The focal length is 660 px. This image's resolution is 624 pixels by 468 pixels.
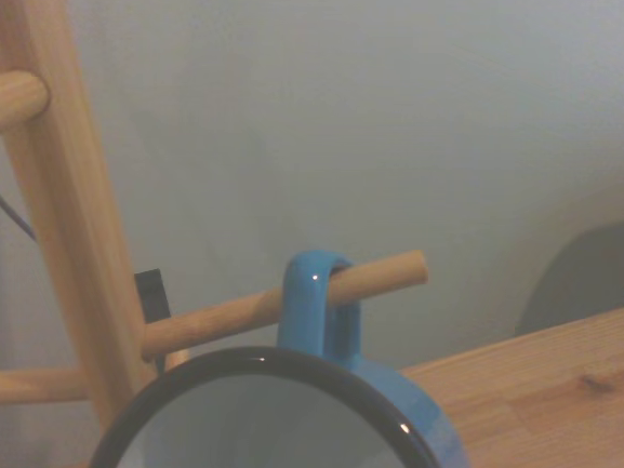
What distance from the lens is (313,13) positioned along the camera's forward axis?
0.615m

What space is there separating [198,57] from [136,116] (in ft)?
0.261

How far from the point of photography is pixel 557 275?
0.882 metres

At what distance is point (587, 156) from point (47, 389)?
72.7cm

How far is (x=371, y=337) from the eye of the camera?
0.852m

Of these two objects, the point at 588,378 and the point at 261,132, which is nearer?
the point at 588,378

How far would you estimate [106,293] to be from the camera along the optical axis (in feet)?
0.618

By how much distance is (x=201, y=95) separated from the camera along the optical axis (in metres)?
0.626

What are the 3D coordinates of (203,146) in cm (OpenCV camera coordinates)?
(-10.6, -8.6, 65.4)

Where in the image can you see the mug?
(399, 420)

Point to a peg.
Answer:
(379, 275)

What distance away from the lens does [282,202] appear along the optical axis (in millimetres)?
713

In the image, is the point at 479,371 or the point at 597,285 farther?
the point at 597,285

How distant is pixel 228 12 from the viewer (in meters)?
0.594

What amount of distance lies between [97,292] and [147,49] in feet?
1.479

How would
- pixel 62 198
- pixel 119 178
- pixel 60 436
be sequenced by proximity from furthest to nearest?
1. pixel 60 436
2. pixel 119 178
3. pixel 62 198

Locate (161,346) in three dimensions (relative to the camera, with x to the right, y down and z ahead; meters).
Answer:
(-0.047, 0.035, 0.208)

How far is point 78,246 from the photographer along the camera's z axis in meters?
0.181

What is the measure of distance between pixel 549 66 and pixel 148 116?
0.420m
